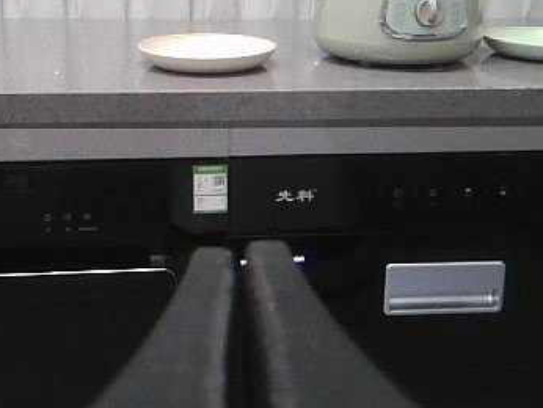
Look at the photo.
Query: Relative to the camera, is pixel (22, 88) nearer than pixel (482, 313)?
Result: Yes
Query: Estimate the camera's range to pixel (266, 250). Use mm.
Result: That's 115 millimeters.
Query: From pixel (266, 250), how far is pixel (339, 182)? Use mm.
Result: About 900 millimeters apart.
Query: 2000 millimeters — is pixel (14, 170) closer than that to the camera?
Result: Yes
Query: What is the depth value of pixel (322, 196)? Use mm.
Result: Maybe 1014 millimeters.
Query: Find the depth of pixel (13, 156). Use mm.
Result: Maybe 938 millimeters.
